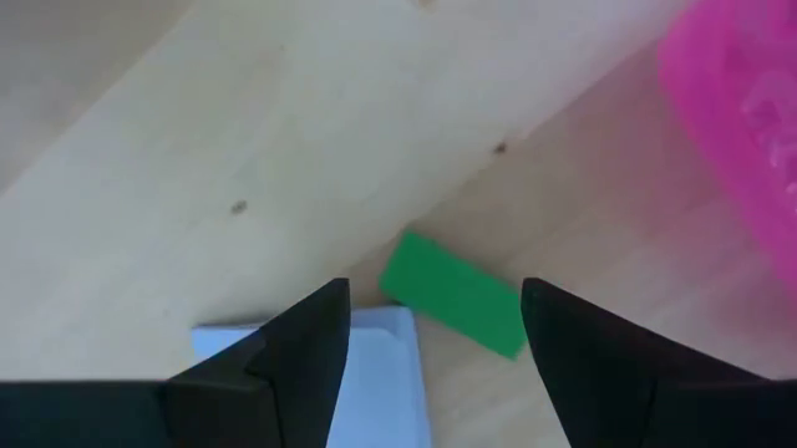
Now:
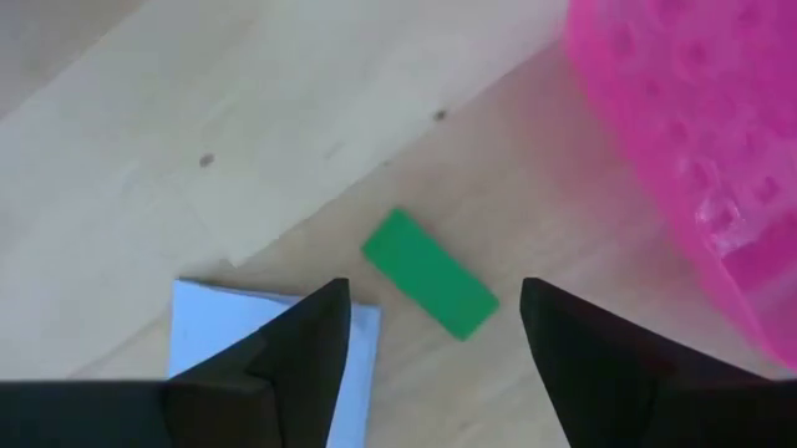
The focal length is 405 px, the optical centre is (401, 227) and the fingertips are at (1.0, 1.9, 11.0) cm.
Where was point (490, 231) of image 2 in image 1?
[559, 272]
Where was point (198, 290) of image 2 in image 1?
[219, 334]
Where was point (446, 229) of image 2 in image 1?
[505, 268]
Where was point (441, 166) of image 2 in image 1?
[501, 204]
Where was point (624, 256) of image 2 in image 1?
[720, 298]
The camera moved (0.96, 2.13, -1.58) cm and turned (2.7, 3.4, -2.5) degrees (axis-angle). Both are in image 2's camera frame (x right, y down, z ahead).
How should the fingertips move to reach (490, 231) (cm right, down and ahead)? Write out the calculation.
Match in image 1: (559, 272)
Lens distortion: small
With the camera's turn undone = (559, 272) rotated by (-2.7, -3.4, 2.5) degrees = (530, 297)
Disparity in y = 297 - 231 = 66 px
Pixels from centre = 297 - 227 = 70 px
Depth = (focal length × move down - pixels from centre × move ahead) / disparity = (405 × 2.13 - 70 × (-1.58)) / 66 = (862.65 - (-110.6)) / 66 = 973.25 / 66 = 14.7 cm
Right of the camera = (x - centre x) × depth / focal length = (490 - 401) × 14.7 / 405 = 3.2 cm
Down from the camera = (y - centre y) × depth / focal length = (231 - 227) × 14.7 / 405 = 0.1 cm
From the fingertips = (right, down, depth) - fingertips = (3.2, 0.1, 14.7) - (1.0, 1.9, 11.0) = (2.2, -1.8, 3.7) cm
Would the fingertips close on that exact spot? no
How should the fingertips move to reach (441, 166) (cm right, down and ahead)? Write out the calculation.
Match in image 1: (501, 204)
Lens distortion: small
With the camera's turn undone = (501, 204) rotated by (-2.7, -3.4, 2.5) degrees = (476, 227)
Disparity in y = 227 - 166 = 61 px
Pixels from centre = 227 - 227 = 0 px
Depth = (focal length × move down - pixels from centre × move ahead) / disparity = (405 × 2.13 - 0 × (-1.58)) / 61 = (862.65 - 0) / 61 = 862.65 / 61 = 14.1 cm
Right of the camera = (x - centre x) × depth / focal length = (441 - 401) × 14.1 / 405 = 1.4 cm
Down from the camera = (y - centre y) × depth / focal length = (166 - 227) × 14.1 / 405 = -2.1 cm
From the fingertips = (right, down, depth) - fingertips = (1.4, -2.1, 14.1) - (1.0, 1.9, 11.0) = (0.4, -4.0, 3.1) cm
Would the fingertips close on that exact spot? no
